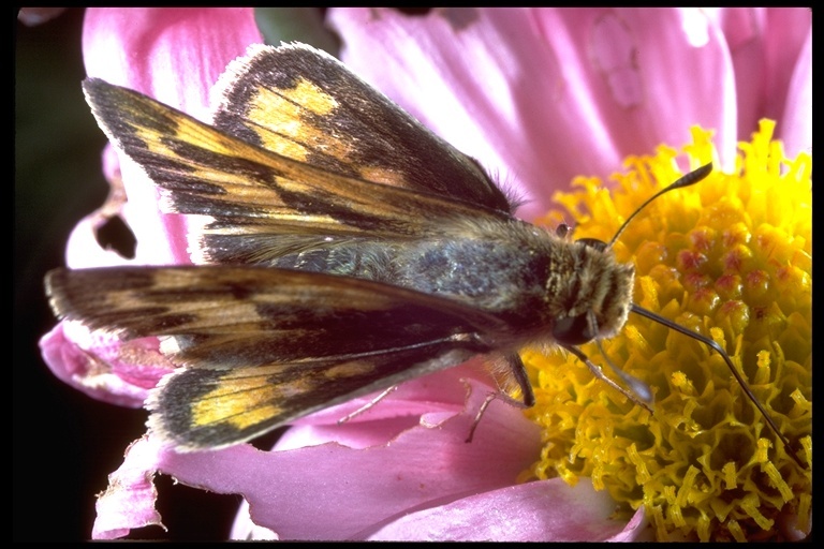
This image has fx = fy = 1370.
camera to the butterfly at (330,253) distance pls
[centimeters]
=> 3.8 cm, roughly.
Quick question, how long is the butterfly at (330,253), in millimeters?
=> 18 mm end to end.
